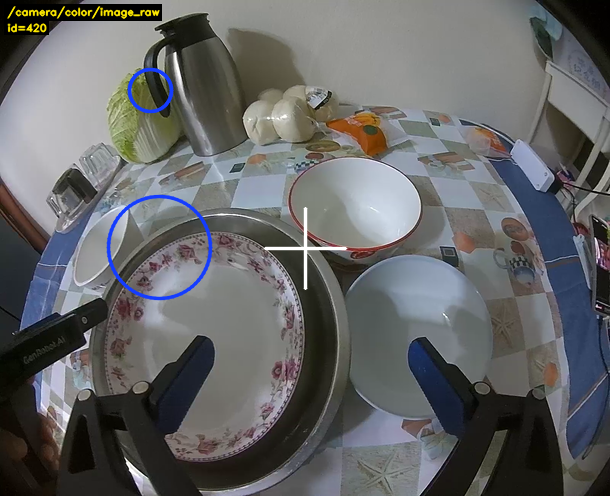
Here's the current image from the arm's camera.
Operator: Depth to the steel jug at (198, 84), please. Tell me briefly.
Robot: Depth: 9.8 inches.
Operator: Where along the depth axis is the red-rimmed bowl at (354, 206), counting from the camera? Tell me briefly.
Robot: About 9.8 inches from the camera.
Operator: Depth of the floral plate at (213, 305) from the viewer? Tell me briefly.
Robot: Roughly 7.4 inches from the viewpoint.
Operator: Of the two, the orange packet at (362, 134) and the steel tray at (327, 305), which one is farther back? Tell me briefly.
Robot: The orange packet, I'd say.
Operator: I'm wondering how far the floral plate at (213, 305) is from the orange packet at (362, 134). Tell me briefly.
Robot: Roughly 11.4 inches.
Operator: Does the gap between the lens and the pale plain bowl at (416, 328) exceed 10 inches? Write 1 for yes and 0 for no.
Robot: 0
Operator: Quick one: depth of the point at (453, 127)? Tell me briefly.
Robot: 13.7 inches from the camera.
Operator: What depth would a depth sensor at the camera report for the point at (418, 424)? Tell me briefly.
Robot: Somewhere near 5.7 inches.
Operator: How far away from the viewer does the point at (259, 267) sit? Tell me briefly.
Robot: 7.0 inches or so.
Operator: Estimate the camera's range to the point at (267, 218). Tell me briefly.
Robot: Around 7.4 inches.
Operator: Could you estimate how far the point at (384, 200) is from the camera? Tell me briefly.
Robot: 8.9 inches, roughly.
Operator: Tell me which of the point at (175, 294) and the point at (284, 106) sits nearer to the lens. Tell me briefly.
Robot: The point at (175, 294), it seems.
